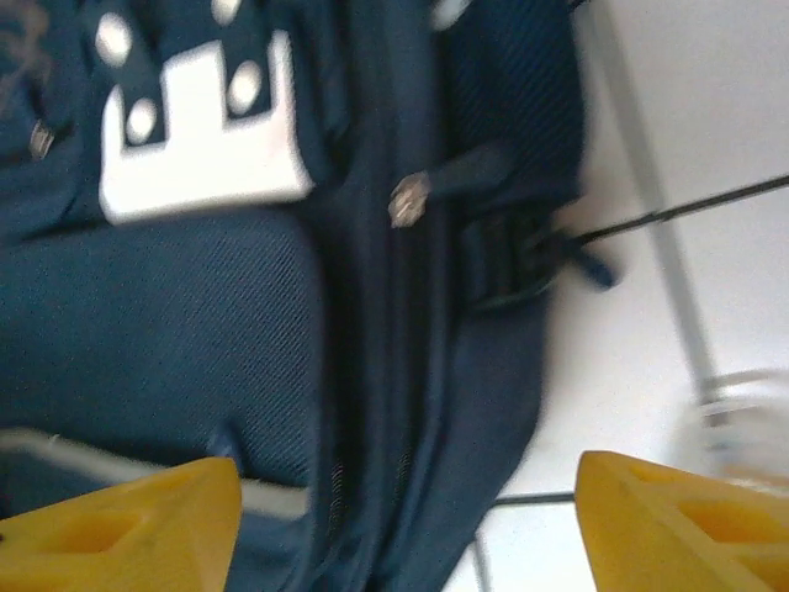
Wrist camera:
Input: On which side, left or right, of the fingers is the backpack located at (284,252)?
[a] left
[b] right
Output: [a]
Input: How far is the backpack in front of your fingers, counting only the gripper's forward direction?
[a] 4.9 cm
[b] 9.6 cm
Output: [b]
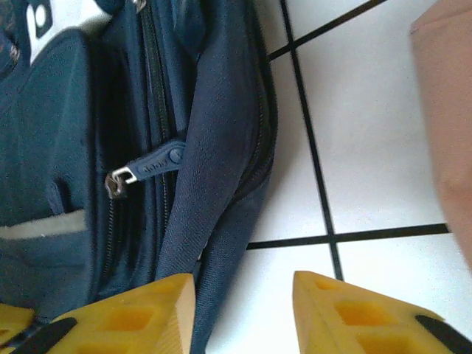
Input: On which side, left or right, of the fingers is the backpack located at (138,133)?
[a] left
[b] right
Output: [a]
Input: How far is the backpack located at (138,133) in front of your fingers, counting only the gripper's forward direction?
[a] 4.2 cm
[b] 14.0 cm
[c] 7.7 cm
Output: [c]
